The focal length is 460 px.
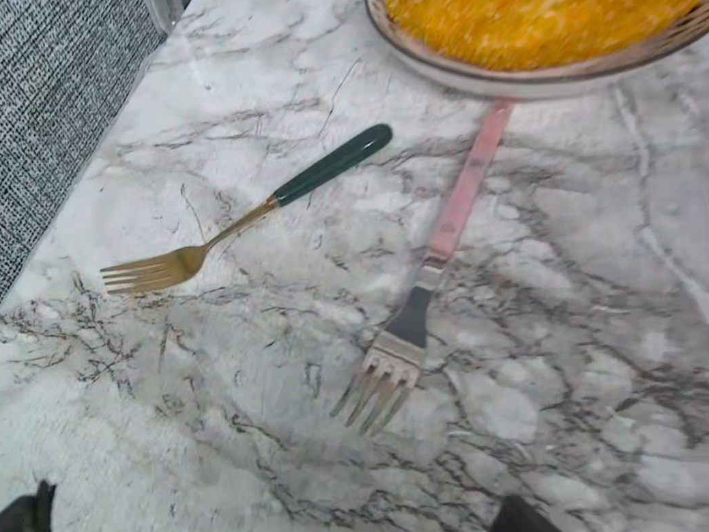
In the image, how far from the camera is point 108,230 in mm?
270

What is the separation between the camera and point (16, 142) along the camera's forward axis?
0.305 meters

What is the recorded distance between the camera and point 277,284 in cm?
24.3

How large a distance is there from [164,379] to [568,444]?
0.582 feet

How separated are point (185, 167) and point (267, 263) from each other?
9.9 centimetres

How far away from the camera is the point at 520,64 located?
0.921 feet

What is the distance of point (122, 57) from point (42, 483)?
1.182 ft

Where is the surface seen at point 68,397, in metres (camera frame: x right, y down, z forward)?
(-0.150, 0.065, 0.214)

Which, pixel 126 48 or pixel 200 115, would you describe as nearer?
pixel 200 115

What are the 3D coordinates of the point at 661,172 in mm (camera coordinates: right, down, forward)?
(148, -44, 267)

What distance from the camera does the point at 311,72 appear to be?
1.080 ft

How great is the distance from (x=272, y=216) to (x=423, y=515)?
15.8 centimetres

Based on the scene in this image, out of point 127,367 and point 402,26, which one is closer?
point 127,367

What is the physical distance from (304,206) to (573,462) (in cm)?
16.7

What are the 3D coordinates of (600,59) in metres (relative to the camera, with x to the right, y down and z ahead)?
(0.124, -0.103, 0.274)

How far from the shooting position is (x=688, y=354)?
0.219 metres

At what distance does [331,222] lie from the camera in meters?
0.261

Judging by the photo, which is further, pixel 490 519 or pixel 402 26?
pixel 402 26

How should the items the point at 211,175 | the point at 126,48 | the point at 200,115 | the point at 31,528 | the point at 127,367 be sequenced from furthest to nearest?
the point at 126,48, the point at 200,115, the point at 211,175, the point at 127,367, the point at 31,528

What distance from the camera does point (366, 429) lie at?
20.5 centimetres

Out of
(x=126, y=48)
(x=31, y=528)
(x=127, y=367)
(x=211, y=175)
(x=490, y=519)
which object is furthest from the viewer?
(x=126, y=48)

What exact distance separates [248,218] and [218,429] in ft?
0.374

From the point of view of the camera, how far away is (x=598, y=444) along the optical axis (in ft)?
0.663
